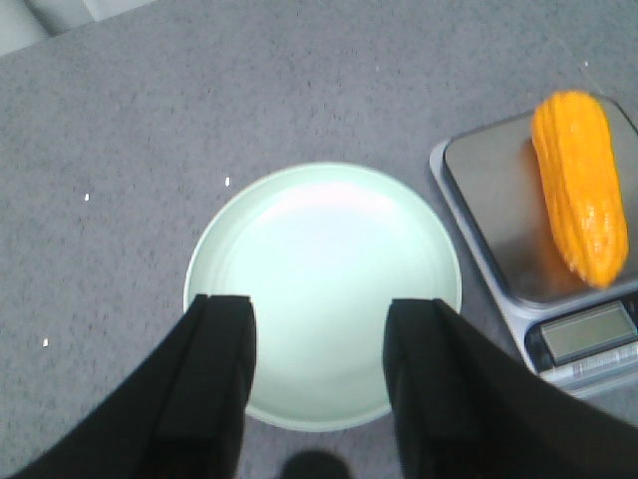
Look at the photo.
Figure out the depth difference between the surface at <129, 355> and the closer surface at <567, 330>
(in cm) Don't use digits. five centimetres
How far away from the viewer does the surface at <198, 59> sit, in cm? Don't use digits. fifty-one centimetres
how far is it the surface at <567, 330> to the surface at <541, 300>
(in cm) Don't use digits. three centimetres
